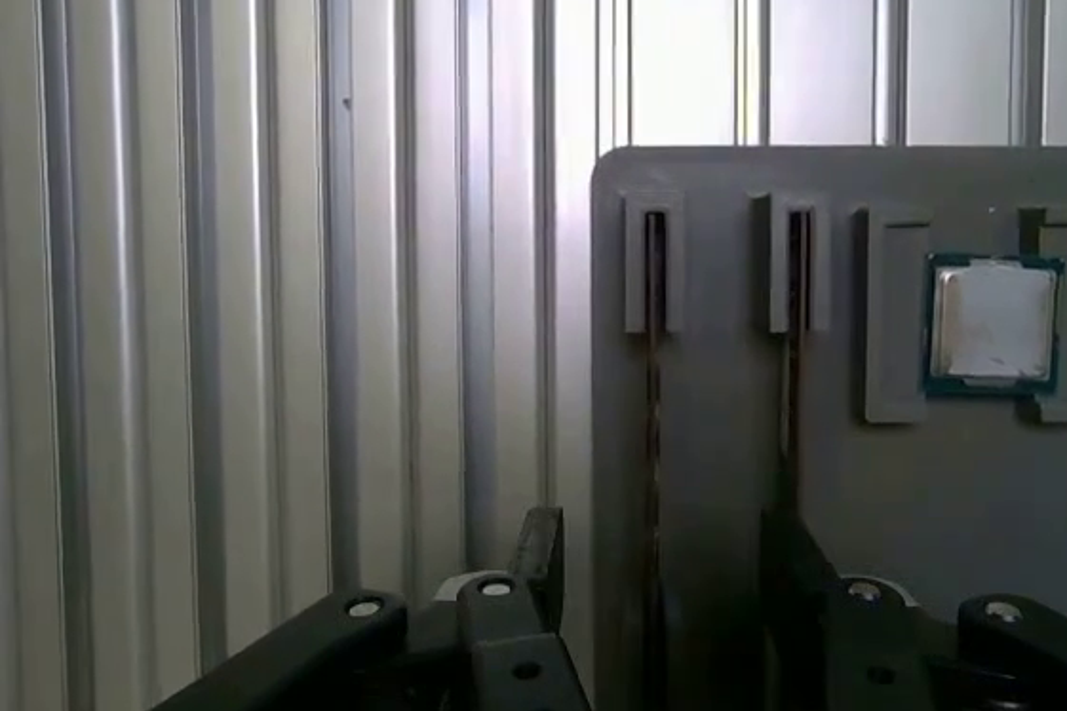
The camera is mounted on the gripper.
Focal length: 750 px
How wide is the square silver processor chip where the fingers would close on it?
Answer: 3.2cm
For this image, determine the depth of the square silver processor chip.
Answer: 19.4cm
